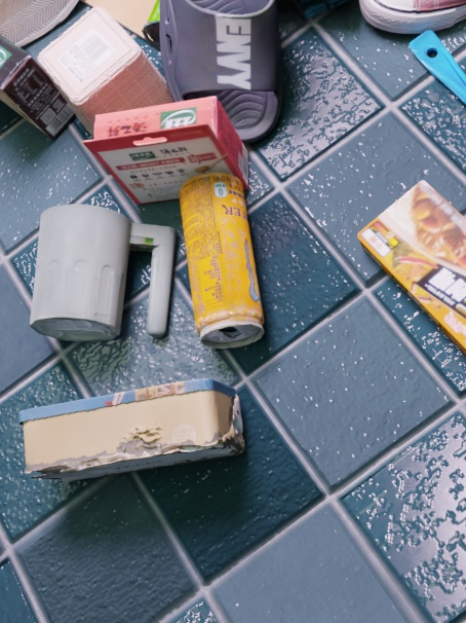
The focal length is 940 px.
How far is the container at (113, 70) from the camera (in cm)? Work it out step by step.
Edge pixels: (87, 11), (158, 105)
Real size ≈ 11.1 cm
Size in the image = √((158 - 87)² + (105 - 11)²) = 118 px
Depth = focal length · real size / size in the image = 940 · 11.1 / 118 = 88.4 cm
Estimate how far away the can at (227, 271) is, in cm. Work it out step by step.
Edge pixels: (209, 172), (233, 347)
Real size ≈ 15.2 cm
Size in the image = √((233 - 209)² + (347 - 172)²) = 177 px
Depth = focal length · real size / size in the image = 940 · 15.2 / 177 = 80.7 cm
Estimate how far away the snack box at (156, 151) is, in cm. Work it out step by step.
Edge pixels: (98, 162), (241, 140)
Real size ≈ 12.8 cm
Size in the image = √((241 - 98)² + (162 - 140)²) = 145 px
Depth = focal length · real size / size in the image = 940 · 12.8 / 145 = 83.0 cm
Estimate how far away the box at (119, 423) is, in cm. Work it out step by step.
Edge pixels: (23, 448), (242, 413)
Real size ≈ 18.0 cm
Size in the image = √((242 - 23)² + (448 - 413)²) = 222 px
Depth = focal length · real size / size in the image = 940 · 18.0 / 222 = 76.2 cm
